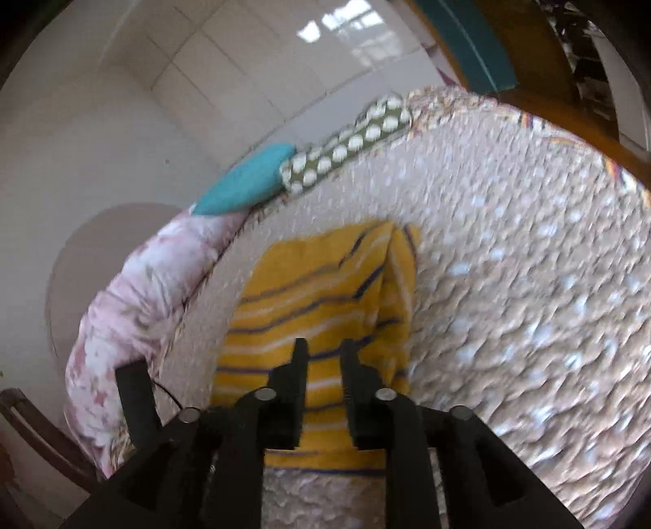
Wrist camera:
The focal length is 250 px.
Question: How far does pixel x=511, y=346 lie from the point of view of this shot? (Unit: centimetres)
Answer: 12.8

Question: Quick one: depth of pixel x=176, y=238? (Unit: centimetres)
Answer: 69.4

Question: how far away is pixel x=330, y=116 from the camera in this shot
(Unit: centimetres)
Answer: 170.1

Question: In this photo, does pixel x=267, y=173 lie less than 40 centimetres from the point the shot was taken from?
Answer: Nope.

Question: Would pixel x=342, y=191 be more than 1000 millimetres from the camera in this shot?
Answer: Nope.

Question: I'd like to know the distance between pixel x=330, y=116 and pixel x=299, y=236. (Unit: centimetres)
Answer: 174.2

